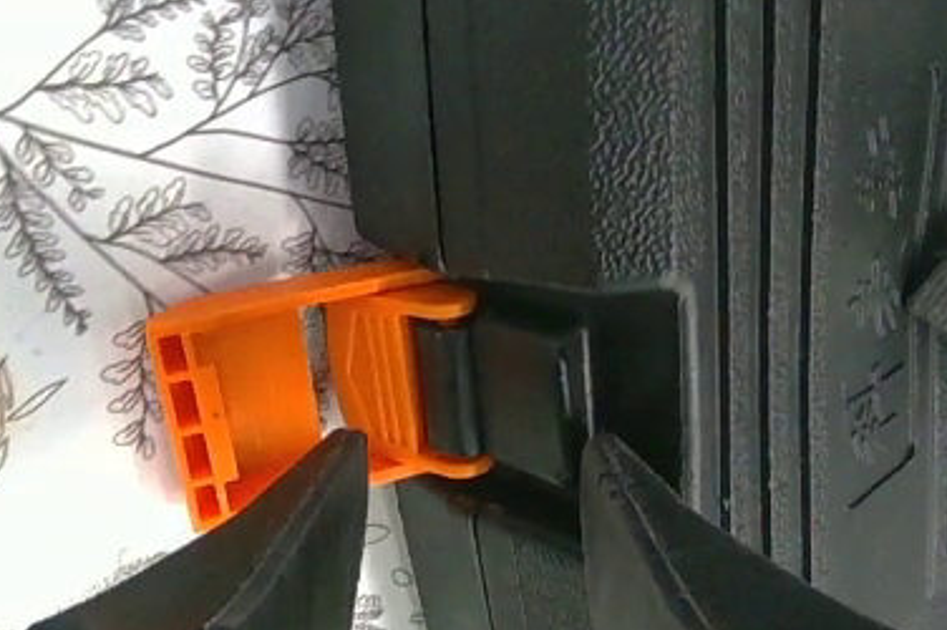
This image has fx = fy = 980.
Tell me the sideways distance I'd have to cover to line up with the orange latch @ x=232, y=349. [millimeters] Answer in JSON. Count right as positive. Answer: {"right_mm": -38}
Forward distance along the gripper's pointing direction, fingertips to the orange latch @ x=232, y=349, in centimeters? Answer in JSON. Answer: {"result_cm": 1.5}
